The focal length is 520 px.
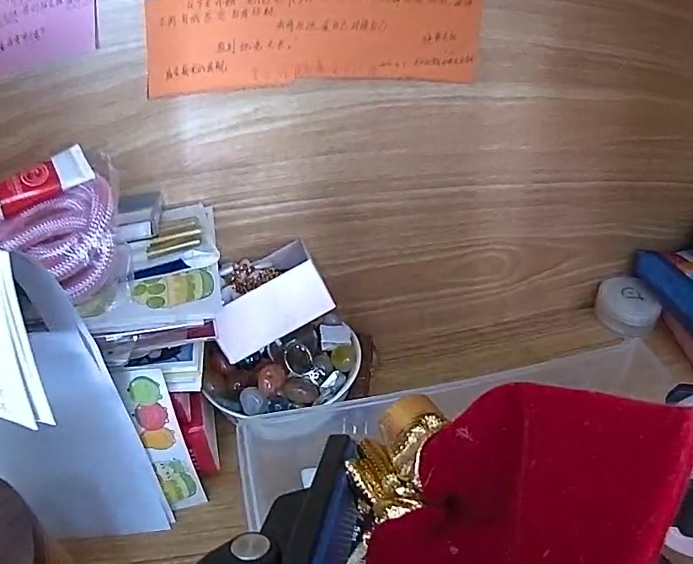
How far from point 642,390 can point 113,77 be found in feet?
1.27

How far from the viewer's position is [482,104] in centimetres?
33.6

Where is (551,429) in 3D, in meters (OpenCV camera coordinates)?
(0.032, 0.024, 0.076)

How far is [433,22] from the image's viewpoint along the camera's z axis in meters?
0.30

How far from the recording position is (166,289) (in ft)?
0.83

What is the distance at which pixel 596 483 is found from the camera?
0.211 feet

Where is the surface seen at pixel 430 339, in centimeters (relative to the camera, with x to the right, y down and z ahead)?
(7.1, 4.8, 43.0)

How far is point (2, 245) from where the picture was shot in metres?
0.22

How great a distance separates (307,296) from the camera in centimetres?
29.8

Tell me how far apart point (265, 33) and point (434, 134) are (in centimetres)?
13.4

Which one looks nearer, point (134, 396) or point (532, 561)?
point (532, 561)

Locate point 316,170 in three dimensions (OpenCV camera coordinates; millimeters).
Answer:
(-21, -73, 337)

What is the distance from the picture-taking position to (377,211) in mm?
362

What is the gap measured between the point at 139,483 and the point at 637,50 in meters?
0.46

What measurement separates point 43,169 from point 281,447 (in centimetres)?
20.1

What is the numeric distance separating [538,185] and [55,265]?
0.34m

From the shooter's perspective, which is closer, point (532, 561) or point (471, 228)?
point (532, 561)

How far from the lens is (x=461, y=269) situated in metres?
0.41

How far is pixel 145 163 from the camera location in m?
0.30

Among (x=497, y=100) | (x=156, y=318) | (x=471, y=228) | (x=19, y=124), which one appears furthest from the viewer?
(x=471, y=228)

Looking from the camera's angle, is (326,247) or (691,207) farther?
(691,207)

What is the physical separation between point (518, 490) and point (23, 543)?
0.19m

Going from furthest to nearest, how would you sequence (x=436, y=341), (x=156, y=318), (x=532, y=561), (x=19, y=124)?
(x=436, y=341) > (x=19, y=124) > (x=156, y=318) > (x=532, y=561)
